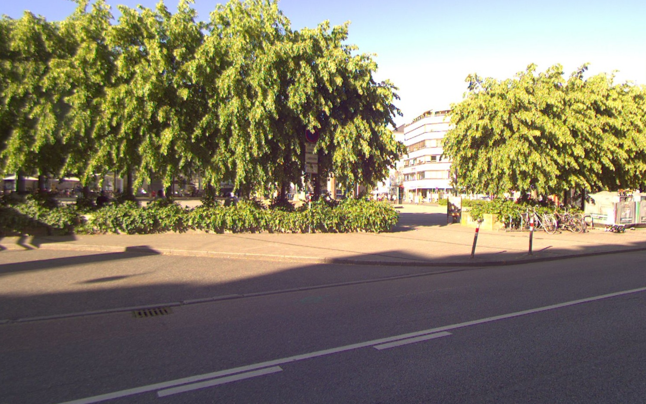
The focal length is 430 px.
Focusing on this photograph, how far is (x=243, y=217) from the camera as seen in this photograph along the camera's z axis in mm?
15079

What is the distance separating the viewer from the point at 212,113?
46.9 feet

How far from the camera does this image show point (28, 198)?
14413 mm

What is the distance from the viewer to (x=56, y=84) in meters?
13.5

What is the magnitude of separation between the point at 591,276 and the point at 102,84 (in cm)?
1388

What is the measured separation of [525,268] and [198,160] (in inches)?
434

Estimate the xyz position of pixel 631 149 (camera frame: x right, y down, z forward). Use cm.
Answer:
(1465, -237, 1966)

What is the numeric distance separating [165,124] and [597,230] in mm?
16286

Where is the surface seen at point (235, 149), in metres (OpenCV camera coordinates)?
(-2.81, -1.63, 14.16)

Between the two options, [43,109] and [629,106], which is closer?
[43,109]

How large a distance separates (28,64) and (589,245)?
57.0 ft

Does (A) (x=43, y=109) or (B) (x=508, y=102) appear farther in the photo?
(B) (x=508, y=102)

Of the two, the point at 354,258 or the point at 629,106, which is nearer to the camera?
the point at 354,258

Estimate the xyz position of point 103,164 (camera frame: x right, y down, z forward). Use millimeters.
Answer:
(-6764, -1132, 13871)

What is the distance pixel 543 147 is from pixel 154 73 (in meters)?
15.0

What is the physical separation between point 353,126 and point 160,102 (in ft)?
20.9

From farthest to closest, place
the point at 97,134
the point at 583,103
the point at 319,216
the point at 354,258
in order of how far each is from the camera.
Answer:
the point at 583,103
the point at 319,216
the point at 97,134
the point at 354,258

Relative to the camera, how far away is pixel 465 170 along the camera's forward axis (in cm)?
1890

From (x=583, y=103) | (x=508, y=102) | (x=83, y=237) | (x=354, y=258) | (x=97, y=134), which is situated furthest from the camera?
(x=583, y=103)

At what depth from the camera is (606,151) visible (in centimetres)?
1834

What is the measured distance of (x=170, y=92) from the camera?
1401 centimetres

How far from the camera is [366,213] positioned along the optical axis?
15823 mm

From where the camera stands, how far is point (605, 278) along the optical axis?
7601mm
